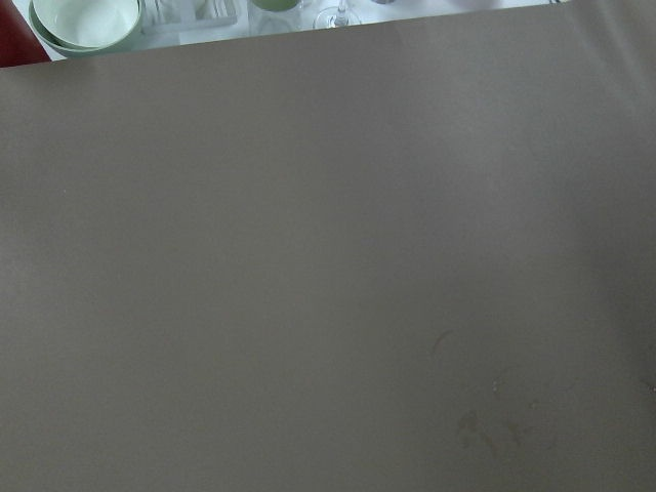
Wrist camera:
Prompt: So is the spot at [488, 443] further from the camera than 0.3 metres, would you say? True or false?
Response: True

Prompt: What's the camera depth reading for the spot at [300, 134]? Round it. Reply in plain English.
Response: Measured from the camera, the spot at [300, 134] is 0.51 metres away.

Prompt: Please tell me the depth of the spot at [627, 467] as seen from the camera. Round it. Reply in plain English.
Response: In this image, the depth of the spot at [627, 467] is roughly 0.43 metres.

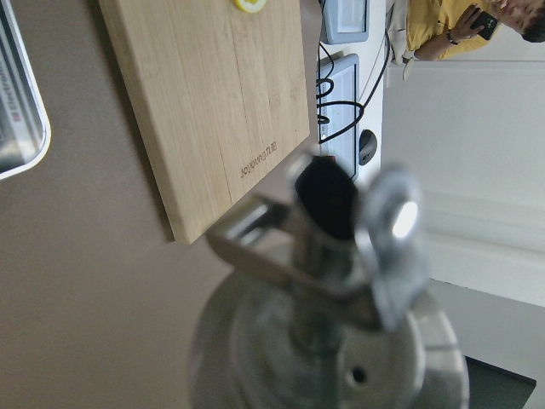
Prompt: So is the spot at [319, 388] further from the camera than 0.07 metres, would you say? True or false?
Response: True

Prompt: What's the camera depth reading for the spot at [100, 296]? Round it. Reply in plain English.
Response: Measured from the camera, the spot at [100, 296] is 0.28 metres away.

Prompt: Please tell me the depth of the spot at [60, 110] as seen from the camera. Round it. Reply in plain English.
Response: In this image, the depth of the spot at [60, 110] is roughly 0.23 metres.

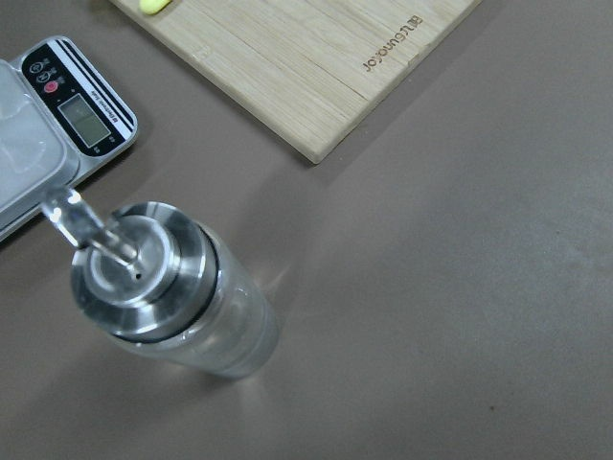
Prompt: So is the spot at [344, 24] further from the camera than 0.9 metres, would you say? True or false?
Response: False

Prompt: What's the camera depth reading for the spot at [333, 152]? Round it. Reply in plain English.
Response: Measured from the camera, the spot at [333, 152] is 0.36 metres away.

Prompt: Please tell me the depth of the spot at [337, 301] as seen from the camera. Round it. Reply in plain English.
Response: In this image, the depth of the spot at [337, 301] is roughly 0.32 metres.

